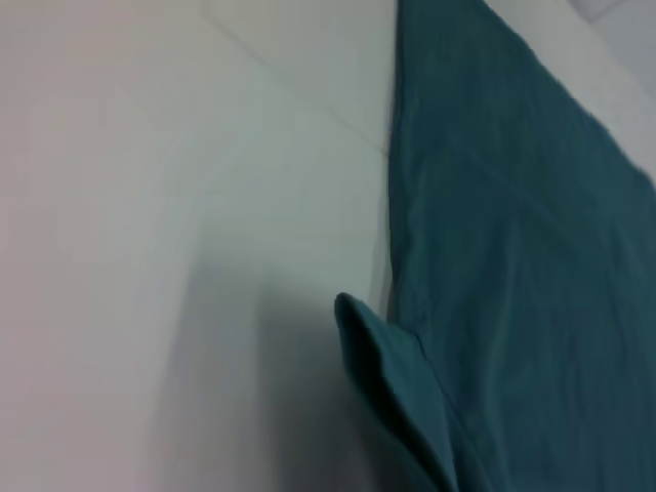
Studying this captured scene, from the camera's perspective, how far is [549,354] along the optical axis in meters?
0.402

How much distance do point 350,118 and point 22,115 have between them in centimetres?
19.1

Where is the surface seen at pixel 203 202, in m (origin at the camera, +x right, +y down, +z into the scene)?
(-0.049, -0.020, 0.259)

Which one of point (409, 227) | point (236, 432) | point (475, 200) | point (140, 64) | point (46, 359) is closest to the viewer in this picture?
point (46, 359)

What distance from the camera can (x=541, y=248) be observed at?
466 mm

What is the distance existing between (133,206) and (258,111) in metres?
0.099

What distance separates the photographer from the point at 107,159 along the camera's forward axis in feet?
0.768

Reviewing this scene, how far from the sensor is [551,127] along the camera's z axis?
593 millimetres

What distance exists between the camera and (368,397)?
0.259 metres

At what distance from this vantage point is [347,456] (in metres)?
0.255

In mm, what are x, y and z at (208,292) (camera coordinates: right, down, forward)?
(-44, 16, 241)

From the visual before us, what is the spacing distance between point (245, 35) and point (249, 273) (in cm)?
13.8

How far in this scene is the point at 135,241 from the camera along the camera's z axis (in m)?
0.228

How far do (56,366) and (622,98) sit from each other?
2.827 feet

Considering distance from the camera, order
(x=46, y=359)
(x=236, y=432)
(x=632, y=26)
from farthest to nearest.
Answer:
1. (x=632, y=26)
2. (x=236, y=432)
3. (x=46, y=359)

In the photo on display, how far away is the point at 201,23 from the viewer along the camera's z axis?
1.002 feet

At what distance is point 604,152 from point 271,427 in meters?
0.570

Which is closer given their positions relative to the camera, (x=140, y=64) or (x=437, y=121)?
(x=140, y=64)

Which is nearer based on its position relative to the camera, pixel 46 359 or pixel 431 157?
pixel 46 359

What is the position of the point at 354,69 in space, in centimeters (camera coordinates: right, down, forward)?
(2.0, -11.3, 39.0)

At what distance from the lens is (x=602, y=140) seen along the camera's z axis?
68.3cm

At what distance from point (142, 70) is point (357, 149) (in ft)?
0.434
